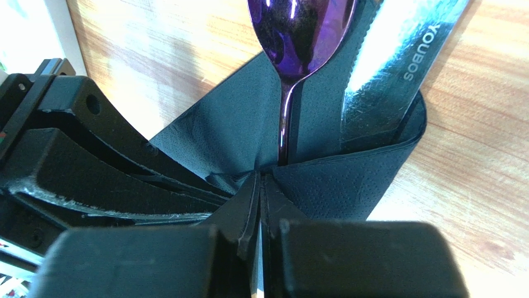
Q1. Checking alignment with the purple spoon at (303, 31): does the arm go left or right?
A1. For the purple spoon at (303, 31), it's right.

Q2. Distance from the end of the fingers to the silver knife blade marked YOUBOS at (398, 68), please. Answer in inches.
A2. Something like 3.5 inches.

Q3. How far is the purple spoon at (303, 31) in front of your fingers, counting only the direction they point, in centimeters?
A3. 0.6 centimeters ahead.

